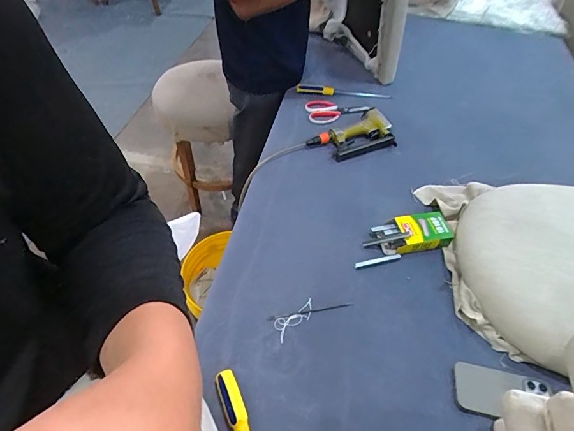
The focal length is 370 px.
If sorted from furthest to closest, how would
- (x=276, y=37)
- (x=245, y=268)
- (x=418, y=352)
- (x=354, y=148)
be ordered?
(x=276, y=37) → (x=354, y=148) → (x=245, y=268) → (x=418, y=352)

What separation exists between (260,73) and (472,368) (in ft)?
3.21

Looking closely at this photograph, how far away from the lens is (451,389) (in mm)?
639

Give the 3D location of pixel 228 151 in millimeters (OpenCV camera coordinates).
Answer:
(-302, -328, 1910)

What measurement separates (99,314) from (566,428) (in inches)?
22.09

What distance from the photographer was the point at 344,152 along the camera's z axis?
3.300ft

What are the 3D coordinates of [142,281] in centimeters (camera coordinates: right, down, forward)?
(-10.7, 4.9, 27.7)

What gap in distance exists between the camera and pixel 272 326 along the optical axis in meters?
0.69

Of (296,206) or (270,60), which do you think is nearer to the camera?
(296,206)

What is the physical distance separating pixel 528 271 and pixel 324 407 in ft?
1.49

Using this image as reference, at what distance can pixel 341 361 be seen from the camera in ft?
2.20

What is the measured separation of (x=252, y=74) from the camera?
118.0cm

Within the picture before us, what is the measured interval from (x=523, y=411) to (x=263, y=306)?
0.43 metres

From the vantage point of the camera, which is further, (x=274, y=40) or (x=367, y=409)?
(x=274, y=40)

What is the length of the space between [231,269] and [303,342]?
20.5cm

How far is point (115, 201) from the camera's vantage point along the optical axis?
0.35 meters

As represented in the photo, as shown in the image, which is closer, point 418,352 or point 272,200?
point 418,352

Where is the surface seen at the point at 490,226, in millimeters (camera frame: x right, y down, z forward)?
(419, 22, 766)

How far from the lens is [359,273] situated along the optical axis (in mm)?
778

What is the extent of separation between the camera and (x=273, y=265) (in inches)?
30.40

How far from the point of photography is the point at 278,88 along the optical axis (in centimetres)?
118.8

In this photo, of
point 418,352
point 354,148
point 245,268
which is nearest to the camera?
point 418,352

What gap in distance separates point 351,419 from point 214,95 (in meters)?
1.22
